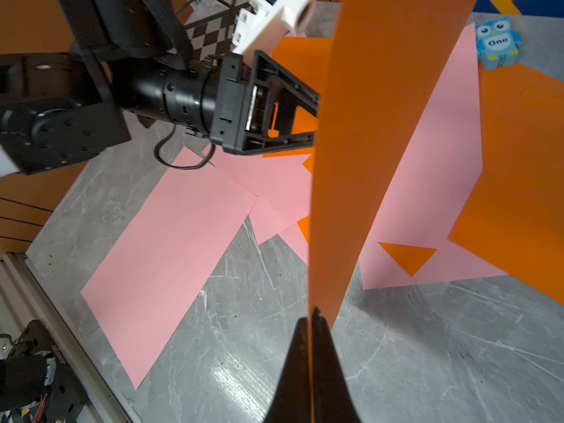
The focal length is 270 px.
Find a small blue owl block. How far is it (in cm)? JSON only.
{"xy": [498, 41], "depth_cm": 36.6}
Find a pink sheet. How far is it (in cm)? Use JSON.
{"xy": [276, 178], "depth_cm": 42.3}
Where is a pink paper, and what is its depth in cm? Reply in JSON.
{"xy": [142, 290], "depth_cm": 42.8}
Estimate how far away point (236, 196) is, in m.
0.434
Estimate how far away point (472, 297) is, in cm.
28.6
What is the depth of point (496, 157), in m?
0.330
